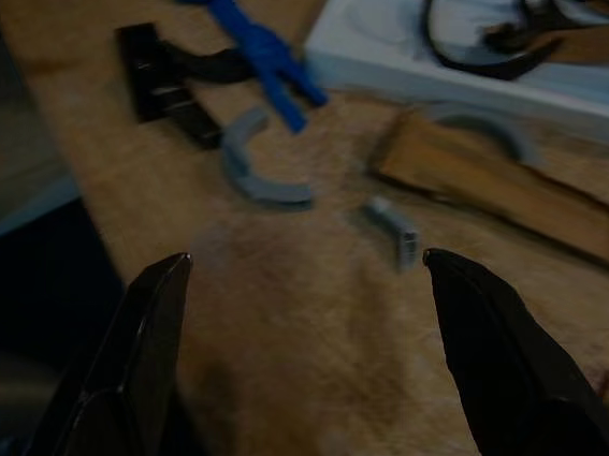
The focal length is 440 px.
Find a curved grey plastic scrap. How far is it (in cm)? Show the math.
Location: (489, 122)
Opposite edges: (438, 103), (537, 150)
Size in the image = sqrt((537 - 438)^2 + (150 - 103)^2) = 110 px
Actual size ≈ 5.3 cm
Depth = focal length * actual size / size in the image = 440 * 5.3 / 110 = 21.2 cm
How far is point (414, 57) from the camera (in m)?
0.242
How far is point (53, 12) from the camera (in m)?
0.295
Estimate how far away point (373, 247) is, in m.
0.192
